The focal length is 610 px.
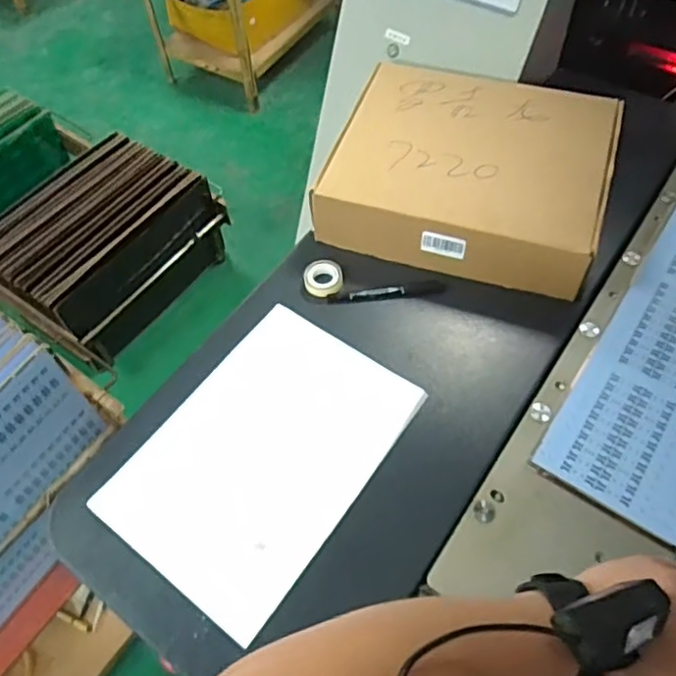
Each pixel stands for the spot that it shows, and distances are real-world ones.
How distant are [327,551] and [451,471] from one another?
0.459 feet

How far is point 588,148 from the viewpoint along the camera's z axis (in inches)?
28.01

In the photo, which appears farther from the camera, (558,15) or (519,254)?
(558,15)

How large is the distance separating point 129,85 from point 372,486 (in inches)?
85.77

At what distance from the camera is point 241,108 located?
2.248m

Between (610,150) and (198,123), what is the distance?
175.2cm

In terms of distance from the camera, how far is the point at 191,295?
5.743 feet

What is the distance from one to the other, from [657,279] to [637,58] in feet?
1.499

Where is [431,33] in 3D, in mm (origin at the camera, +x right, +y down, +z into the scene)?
(133, -434, 867)

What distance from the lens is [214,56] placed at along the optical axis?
2.163 m

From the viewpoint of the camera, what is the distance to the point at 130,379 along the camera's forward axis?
163.3 cm

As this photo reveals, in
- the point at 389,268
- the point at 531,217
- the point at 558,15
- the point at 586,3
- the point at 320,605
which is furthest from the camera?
the point at 586,3

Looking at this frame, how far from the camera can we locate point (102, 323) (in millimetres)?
1528

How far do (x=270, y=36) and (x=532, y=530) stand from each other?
2.067 meters

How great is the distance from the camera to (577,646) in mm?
343

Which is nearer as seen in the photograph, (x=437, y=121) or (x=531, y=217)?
(x=531, y=217)

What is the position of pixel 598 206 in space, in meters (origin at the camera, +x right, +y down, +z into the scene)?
(0.283, -0.143, 0.669)

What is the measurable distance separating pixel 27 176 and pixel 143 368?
71.1cm

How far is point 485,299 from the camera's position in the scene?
28.22 inches

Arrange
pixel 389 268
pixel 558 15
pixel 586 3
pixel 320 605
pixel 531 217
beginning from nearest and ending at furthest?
pixel 320 605 → pixel 531 217 → pixel 389 268 → pixel 558 15 → pixel 586 3

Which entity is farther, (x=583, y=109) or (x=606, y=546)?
(x=583, y=109)

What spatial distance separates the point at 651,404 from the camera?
2.038ft

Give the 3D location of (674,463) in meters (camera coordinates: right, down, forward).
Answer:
(0.319, 0.119, 0.590)
